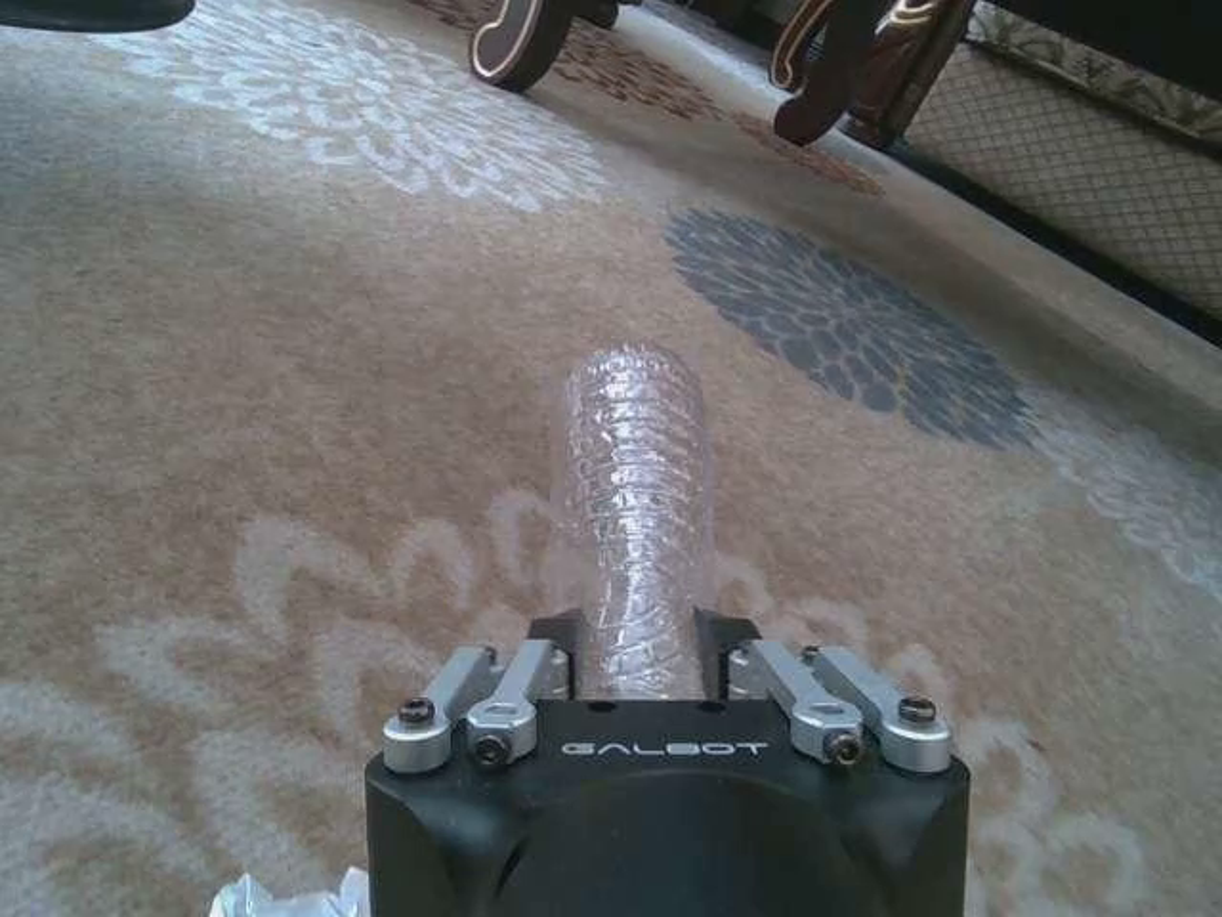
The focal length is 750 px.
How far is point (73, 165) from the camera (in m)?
0.385
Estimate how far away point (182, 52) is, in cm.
56.2
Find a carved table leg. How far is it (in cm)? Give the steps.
Location: (516, 46)
Endpoints: (470, 45), (562, 45)
Size in the image = 562 − 470 = 92 px
Physical size ≈ 10.5 cm
Distance = focal length × physical size ÷ size in the image = 750 × 10.5 ÷ 92 = 85.6 cm
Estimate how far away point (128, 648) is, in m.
0.206
